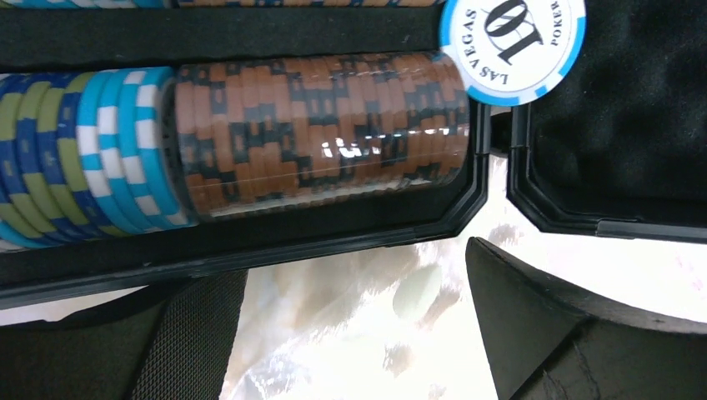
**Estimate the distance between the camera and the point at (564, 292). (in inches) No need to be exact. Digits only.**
4

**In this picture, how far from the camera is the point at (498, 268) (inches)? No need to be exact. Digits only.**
5

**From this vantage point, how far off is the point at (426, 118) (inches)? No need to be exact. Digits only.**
3

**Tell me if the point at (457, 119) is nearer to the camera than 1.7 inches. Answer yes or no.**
No

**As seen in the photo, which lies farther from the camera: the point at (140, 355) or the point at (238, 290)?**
point at (238, 290)

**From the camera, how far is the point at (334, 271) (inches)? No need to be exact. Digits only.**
6

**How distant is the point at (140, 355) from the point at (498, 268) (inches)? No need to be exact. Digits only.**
4

